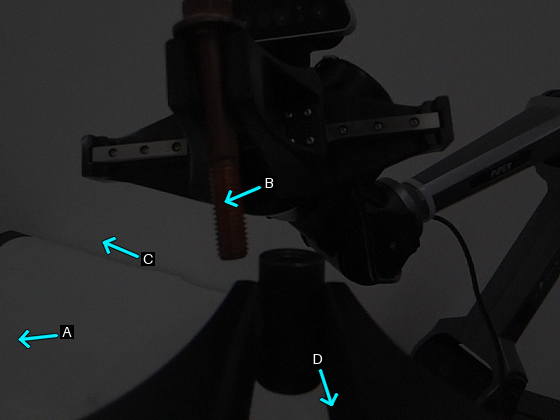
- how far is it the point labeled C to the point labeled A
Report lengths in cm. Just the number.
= 26.3
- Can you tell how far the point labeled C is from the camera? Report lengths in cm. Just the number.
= 76.7
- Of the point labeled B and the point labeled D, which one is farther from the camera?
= point labeled B
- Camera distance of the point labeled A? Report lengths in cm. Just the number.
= 51.9
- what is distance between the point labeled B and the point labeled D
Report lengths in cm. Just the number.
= 5.8
